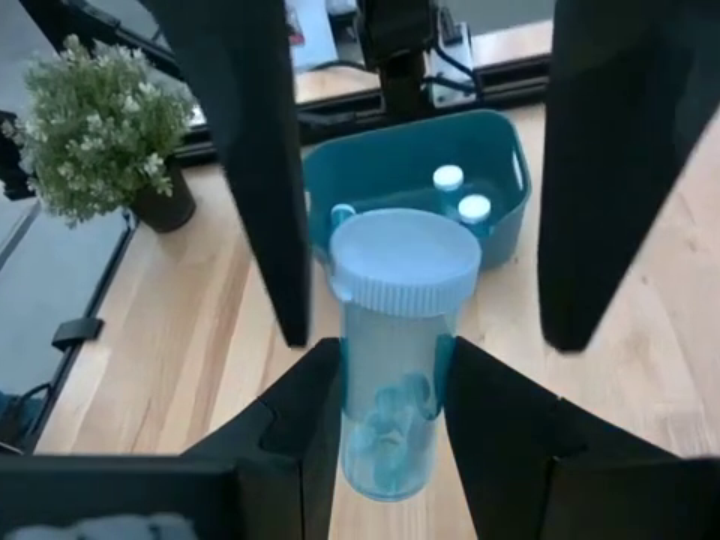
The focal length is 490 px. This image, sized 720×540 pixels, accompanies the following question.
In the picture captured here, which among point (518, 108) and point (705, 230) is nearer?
point (705, 230)

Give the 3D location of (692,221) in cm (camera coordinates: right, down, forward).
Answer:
(28.4, -4.2, 42.4)

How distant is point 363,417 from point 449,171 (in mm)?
373

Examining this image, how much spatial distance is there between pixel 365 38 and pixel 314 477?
52.9 cm

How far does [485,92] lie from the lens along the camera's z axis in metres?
0.578

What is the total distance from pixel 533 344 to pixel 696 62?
1.128 feet

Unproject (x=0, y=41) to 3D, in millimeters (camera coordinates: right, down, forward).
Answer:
(-2415, -1537, 3138)

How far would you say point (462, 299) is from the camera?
81 millimetres

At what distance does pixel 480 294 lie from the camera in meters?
0.431

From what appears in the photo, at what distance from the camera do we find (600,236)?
80mm

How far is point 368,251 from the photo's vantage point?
0.274 feet

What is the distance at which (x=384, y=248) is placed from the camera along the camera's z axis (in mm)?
84

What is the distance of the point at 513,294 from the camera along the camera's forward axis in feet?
1.385

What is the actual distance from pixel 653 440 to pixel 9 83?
359.2 centimetres

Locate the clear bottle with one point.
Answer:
[393, 360]

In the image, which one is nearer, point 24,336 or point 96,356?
point 96,356

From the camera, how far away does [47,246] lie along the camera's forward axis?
2094 mm

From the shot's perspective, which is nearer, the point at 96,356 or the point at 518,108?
the point at 96,356
